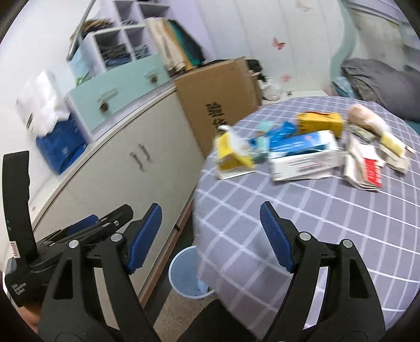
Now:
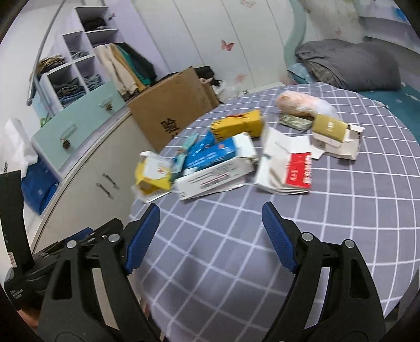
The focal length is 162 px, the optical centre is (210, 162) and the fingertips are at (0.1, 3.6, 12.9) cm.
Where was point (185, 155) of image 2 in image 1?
[267, 138]
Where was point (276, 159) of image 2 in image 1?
[358, 159]
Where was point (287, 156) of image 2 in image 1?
[361, 159]
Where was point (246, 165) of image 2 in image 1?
[340, 158]
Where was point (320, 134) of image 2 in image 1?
[385, 147]
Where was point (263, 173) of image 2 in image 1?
[351, 168]
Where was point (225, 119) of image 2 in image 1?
[309, 113]
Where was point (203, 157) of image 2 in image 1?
[289, 144]
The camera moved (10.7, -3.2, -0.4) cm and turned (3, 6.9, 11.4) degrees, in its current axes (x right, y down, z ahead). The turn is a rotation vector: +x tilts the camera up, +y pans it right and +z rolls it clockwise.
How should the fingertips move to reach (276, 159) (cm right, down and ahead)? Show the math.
Same point in image 1: (358, 159)
Lens distortion: too large to triangulate
Estimated depth ≈ 18.8 cm
Right of the camera ≈ 8.0 cm
Down from the camera ≈ -0.3 cm
From the fingertips = (right, down, depth) − fingertips = (8.0, -0.3, 18.8) − (0.1, 3.6, 12.9) = (7.9, -3.9, 5.9) cm
Would closing now pinch that exact spot? no
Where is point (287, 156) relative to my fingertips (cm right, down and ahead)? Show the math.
Same point in image 1: (361, 159)
Lens distortion: too large to triangulate
Estimated depth ≈ 19.8 cm
Right of the camera ≈ 10.1 cm
Down from the camera ≈ -0.7 cm
From the fingertips = (right, down, depth) − fingertips = (10.1, -0.7, 19.8) − (0.1, 3.6, 12.9) = (10.0, -4.3, 6.9) cm
Would closing now pinch that exact spot? no
